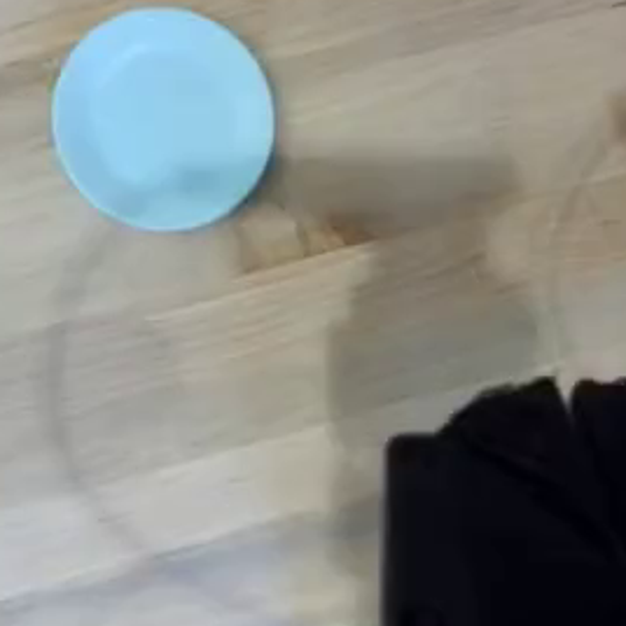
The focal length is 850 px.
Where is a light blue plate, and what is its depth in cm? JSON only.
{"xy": [162, 115], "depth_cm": 44.9}
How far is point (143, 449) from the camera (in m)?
0.468
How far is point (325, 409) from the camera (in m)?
0.474
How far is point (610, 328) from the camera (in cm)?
48.1
